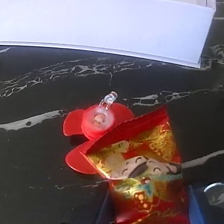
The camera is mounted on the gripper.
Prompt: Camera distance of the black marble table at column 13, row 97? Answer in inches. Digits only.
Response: 6.9

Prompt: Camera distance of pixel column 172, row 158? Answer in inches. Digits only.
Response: 4.1

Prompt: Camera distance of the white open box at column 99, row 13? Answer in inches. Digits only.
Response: 6.2

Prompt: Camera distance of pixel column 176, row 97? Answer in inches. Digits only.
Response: 6.3

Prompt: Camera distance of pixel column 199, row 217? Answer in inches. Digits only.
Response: 3.1

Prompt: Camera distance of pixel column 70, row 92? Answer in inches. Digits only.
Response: 6.7

